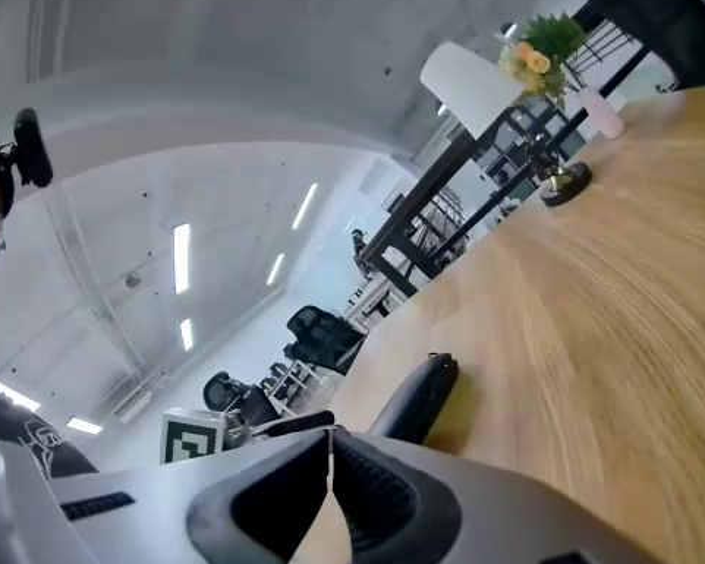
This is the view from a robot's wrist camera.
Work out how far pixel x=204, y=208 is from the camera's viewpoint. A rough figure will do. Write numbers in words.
Two hundred ninety-nine centimetres.
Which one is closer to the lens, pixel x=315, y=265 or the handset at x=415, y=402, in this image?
The handset at x=415, y=402.
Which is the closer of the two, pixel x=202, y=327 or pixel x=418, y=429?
Pixel x=418, y=429.
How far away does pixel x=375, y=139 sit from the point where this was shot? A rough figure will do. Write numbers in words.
Three hundred thirty-four centimetres.
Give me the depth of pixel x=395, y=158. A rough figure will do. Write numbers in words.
Four hundred seventy-seven centimetres.
